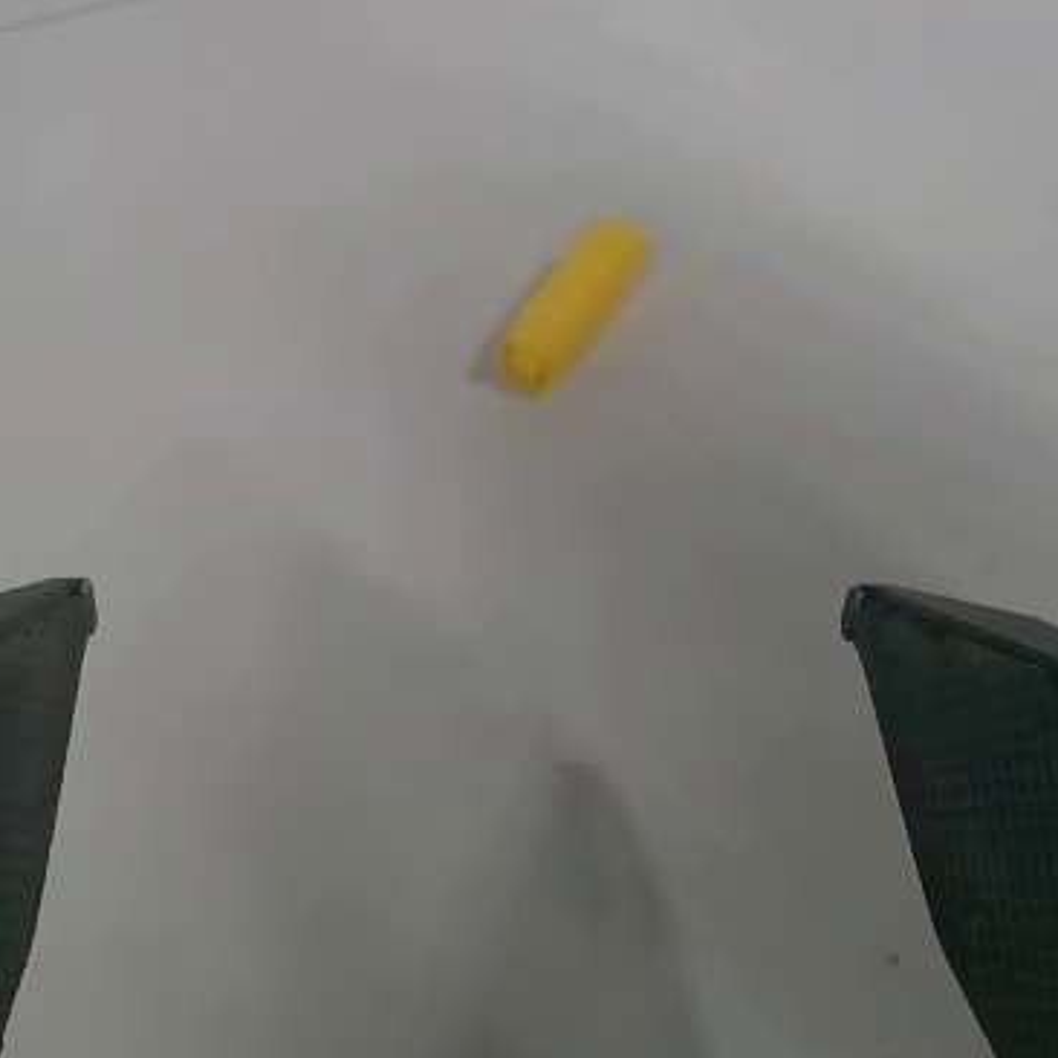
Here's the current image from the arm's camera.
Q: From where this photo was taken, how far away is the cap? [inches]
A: Close to 7 inches.
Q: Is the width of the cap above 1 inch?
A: No.
